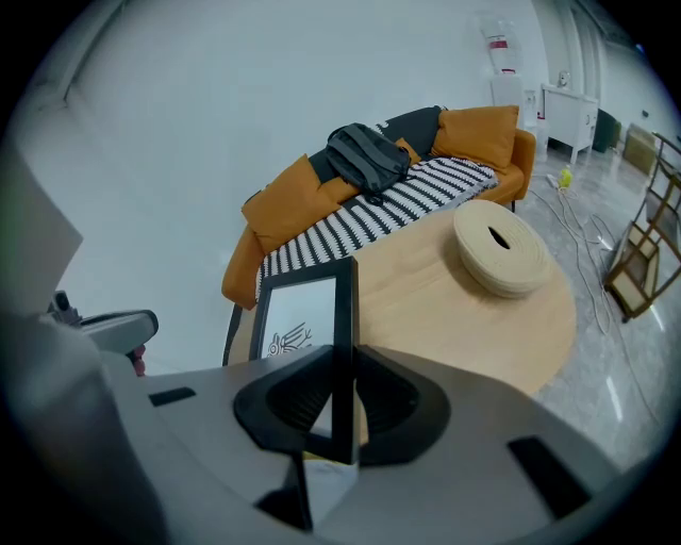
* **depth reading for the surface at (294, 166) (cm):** 80.0
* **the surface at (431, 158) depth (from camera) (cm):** 79.9
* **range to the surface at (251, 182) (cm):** 89.8
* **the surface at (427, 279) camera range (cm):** 34.6
